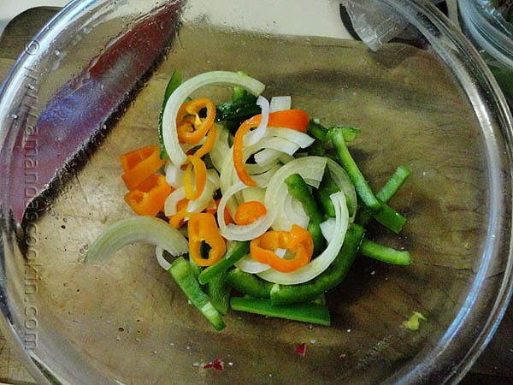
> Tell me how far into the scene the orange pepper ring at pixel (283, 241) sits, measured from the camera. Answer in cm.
40.3 cm
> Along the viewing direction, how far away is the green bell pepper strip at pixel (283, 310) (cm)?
41.2 cm
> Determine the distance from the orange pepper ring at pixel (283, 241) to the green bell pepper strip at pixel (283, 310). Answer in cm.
3.6 cm
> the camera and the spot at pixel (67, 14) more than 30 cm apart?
yes
